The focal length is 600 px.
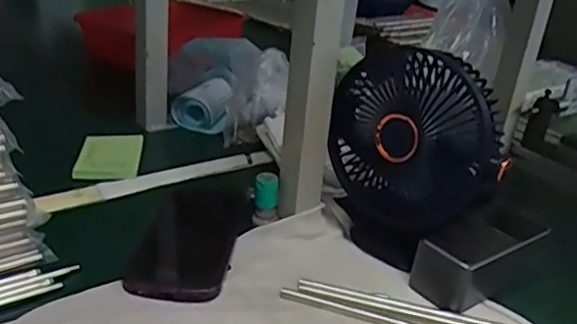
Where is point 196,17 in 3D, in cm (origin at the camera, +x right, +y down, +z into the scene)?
(-17.3, -27.3, 114.0)

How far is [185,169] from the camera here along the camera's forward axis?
0.685 m

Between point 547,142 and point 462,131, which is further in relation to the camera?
point 547,142

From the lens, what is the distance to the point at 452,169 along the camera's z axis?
1.630 feet

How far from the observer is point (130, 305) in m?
0.466

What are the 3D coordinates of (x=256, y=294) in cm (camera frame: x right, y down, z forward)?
(-2.6, 10.8, 49.2)

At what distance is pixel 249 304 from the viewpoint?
1.565 ft

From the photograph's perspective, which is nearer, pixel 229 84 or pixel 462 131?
pixel 462 131

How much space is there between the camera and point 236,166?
70.7cm

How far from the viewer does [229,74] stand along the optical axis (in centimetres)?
87.1

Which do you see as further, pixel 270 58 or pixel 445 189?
pixel 270 58

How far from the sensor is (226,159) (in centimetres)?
71.6

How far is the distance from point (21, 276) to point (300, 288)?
0.224m

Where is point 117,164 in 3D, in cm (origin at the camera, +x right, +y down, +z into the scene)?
(-19.0, 0.3, 67.0)

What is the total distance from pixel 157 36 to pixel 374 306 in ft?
1.502

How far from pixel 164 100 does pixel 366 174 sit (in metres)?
0.362

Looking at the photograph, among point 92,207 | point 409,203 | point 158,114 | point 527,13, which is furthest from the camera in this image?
point 158,114

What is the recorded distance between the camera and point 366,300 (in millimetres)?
492

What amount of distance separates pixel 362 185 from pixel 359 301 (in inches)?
4.34

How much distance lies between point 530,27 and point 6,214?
0.586 m

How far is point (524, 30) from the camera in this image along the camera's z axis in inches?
27.93

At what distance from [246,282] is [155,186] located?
192 millimetres

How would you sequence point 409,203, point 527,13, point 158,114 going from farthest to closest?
1. point 158,114
2. point 527,13
3. point 409,203
